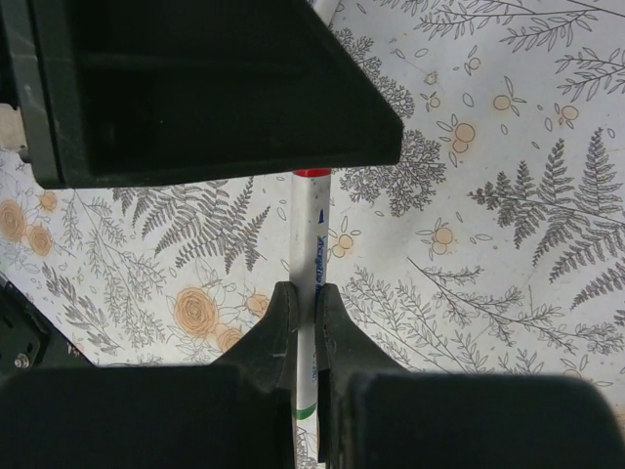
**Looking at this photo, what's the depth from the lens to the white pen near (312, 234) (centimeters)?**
That's 13.4 cm.

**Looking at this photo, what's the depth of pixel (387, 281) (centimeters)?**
That's 26.6 cm.

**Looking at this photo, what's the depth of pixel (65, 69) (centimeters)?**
That's 7.6 cm.

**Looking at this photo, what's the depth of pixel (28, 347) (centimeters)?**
That's 39.2 cm.

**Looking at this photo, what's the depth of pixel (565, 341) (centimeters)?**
That's 23.3 cm.

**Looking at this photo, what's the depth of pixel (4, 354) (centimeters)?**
That's 40.4 cm.

